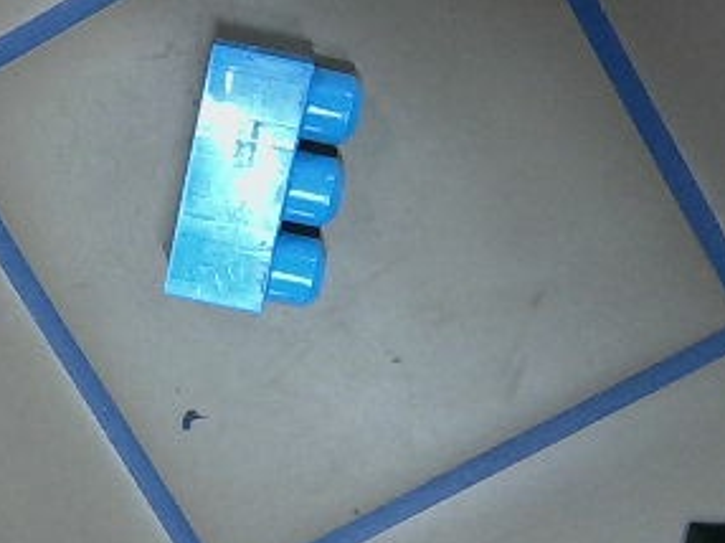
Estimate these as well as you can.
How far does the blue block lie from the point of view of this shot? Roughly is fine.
42 cm
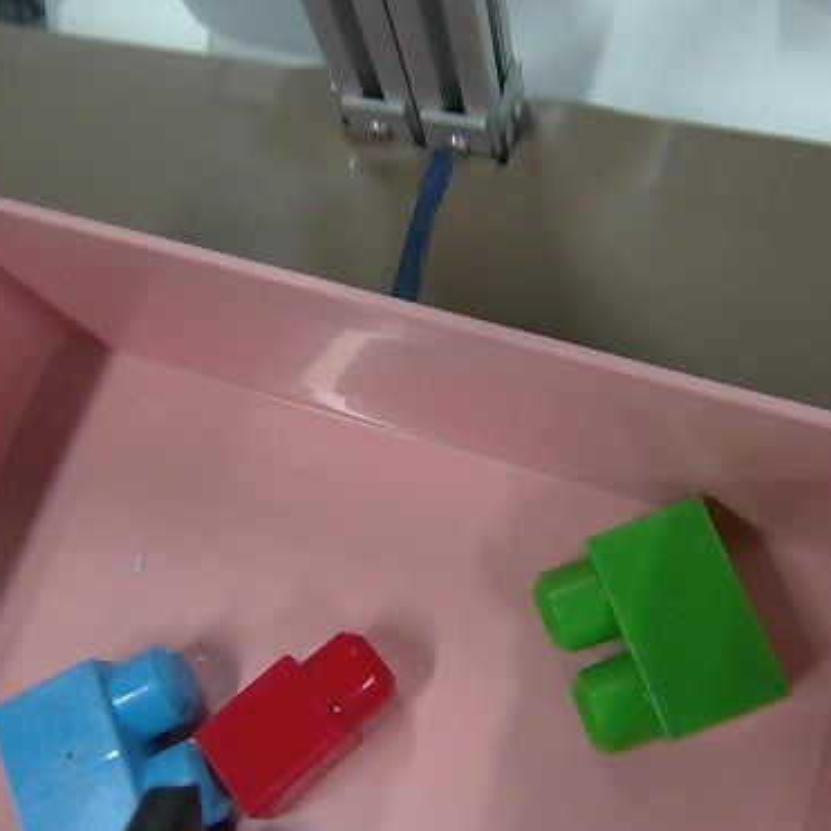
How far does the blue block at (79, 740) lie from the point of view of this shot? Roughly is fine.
32 cm
